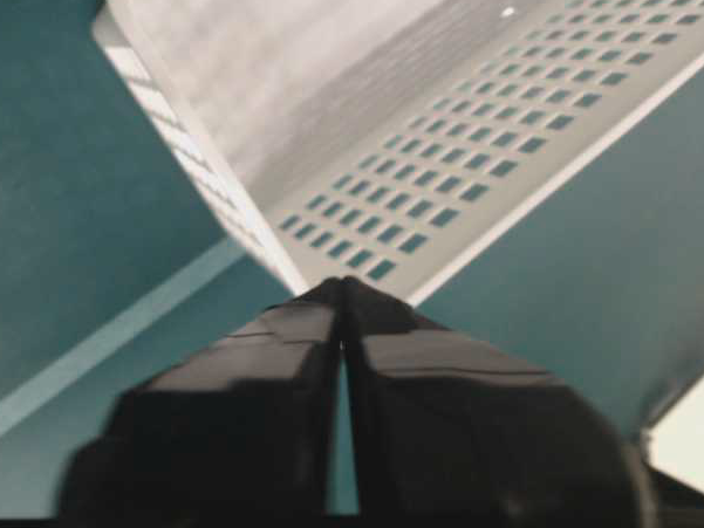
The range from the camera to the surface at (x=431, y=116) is 352 mm.
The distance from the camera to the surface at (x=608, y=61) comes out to 317 mm.
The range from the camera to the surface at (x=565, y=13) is 380 mm.
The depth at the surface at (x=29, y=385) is 321 mm.
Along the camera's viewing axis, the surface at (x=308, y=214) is 335 mm out.
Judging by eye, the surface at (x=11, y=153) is 297 mm from the camera.
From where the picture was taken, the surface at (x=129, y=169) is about 319 mm away.
